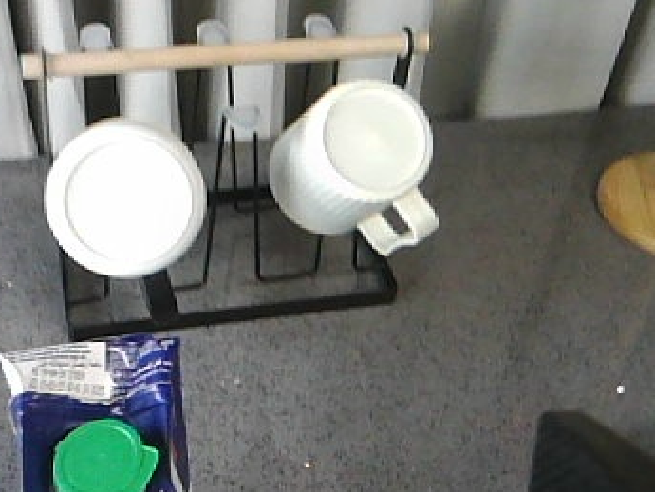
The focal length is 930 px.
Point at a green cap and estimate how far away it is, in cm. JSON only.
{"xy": [105, 464], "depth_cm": 31.6}
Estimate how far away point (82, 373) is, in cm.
34.0
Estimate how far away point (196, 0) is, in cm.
73.6
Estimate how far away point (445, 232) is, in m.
0.712
